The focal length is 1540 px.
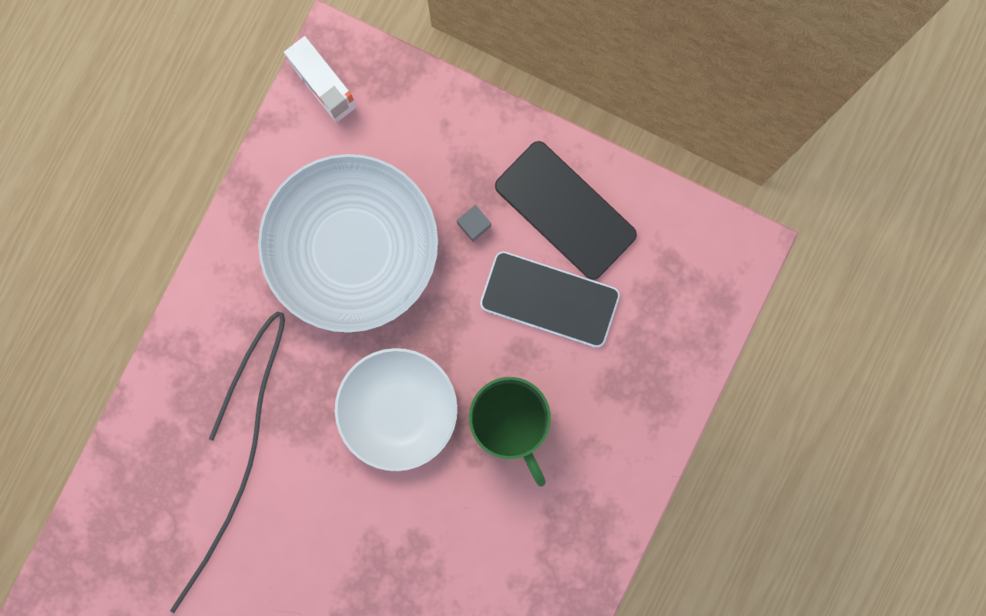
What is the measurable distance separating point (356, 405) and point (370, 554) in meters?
0.16

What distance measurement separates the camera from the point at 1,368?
8.285ft

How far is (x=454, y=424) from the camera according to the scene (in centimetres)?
163.2

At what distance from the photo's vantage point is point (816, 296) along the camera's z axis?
2534 mm

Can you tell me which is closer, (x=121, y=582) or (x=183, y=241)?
(x=121, y=582)

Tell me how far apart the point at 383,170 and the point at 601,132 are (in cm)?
97.0

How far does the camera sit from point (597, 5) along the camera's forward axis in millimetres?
2036

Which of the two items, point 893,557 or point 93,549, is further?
point 893,557

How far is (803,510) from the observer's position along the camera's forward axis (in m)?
2.50

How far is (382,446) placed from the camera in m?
1.65

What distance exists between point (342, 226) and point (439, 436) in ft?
0.83

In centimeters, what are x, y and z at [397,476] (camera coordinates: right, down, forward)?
(-10.3, 18.1, 165.6)

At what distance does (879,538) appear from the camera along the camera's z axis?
2497 millimetres

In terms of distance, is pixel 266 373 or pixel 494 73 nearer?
pixel 266 373

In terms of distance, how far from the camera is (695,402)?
65.45 inches

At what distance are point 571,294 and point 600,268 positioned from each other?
0.139 ft

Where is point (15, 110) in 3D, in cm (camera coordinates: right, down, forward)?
(-79.7, -33.0, 256.5)
